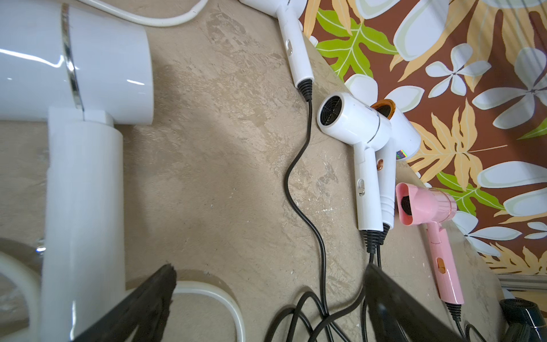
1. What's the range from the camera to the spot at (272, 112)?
27.5 centimetres
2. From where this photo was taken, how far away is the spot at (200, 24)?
25.3 centimetres
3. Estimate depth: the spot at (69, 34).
10.4 centimetres
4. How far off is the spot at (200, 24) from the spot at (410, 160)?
59.4 centimetres
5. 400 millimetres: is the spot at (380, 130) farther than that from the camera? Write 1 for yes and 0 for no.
0
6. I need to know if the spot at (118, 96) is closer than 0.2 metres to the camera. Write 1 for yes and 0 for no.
1
